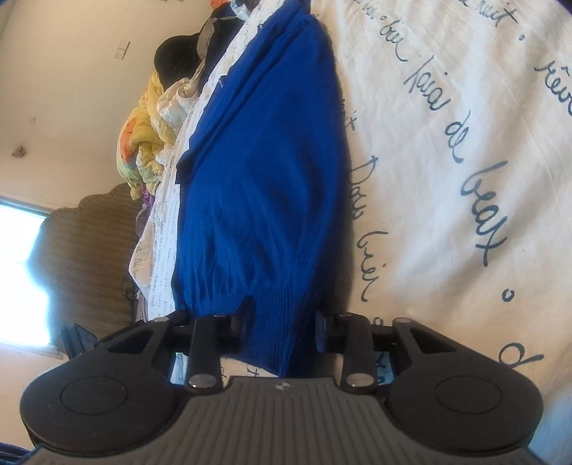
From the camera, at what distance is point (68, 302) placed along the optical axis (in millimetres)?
1095

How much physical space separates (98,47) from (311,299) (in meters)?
2.595

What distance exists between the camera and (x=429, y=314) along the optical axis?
0.098m

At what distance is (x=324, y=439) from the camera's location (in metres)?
0.039

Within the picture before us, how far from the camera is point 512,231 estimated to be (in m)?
0.073

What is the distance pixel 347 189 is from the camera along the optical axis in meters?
0.155

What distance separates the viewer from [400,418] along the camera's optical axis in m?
0.041

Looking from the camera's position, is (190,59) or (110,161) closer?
(190,59)

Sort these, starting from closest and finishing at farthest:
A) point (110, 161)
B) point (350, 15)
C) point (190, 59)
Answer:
point (350, 15), point (190, 59), point (110, 161)

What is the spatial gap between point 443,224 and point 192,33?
7.959ft

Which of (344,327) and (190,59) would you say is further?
(190,59)

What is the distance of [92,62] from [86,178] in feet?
3.580

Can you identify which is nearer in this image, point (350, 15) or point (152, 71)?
point (350, 15)

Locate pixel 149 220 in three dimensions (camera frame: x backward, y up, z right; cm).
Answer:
(-87.5, 7.2, -47.7)

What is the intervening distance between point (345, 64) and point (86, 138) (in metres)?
2.650

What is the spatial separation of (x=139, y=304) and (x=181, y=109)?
848 millimetres

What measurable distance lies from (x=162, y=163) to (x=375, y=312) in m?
0.946

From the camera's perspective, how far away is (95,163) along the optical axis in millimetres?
2035

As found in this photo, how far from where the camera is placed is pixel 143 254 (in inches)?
32.31

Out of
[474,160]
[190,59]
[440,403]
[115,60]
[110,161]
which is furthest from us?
[110,161]

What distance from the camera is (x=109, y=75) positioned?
1597 millimetres

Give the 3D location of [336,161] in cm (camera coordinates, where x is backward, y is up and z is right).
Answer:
(-15.9, 4.9, 3.3)

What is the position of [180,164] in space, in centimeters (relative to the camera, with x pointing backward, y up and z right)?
(-49.9, 15.4, -20.9)
